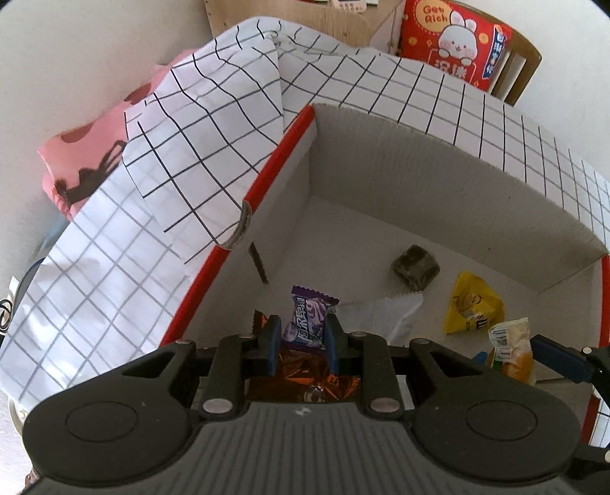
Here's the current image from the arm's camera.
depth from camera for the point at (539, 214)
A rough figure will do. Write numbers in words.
Sixteen centimetres

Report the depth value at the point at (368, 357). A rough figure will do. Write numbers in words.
Eight centimetres

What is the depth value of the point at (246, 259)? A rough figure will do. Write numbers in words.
Seventeen centimetres

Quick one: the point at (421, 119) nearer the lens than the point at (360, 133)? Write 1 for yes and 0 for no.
0

